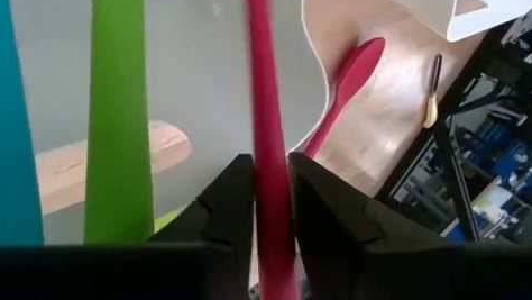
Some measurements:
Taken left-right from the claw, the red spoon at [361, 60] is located 3.5 inches right.
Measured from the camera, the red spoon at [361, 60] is 11.1 inches away.
